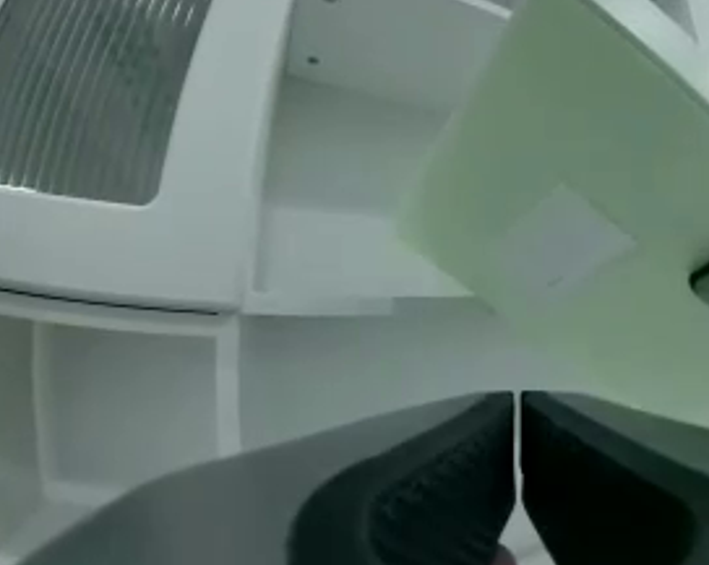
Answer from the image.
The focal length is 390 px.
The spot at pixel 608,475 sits 67mm from the camera.
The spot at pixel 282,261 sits 525mm from the camera.
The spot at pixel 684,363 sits 200mm from the camera.
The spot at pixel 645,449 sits 63mm from the camera.
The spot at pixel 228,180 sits 274mm from the camera.
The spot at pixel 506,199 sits 202mm from the camera.
